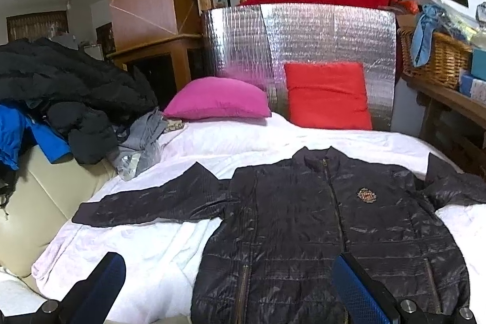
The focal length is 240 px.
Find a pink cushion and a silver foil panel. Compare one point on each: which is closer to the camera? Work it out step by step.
Pink cushion: at (216, 104), depth ≈ 83.0 cm
Silver foil panel: at (307, 35), depth ≈ 97.8 cm
Compare the depths: 83.0 < 97.8
Closer to the camera: pink cushion
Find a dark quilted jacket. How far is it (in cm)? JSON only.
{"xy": [315, 241], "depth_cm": 39.7}
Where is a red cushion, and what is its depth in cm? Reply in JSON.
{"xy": [327, 96], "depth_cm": 97.7}
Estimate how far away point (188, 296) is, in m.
0.361
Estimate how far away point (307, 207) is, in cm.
48.7
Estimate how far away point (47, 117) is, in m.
0.545
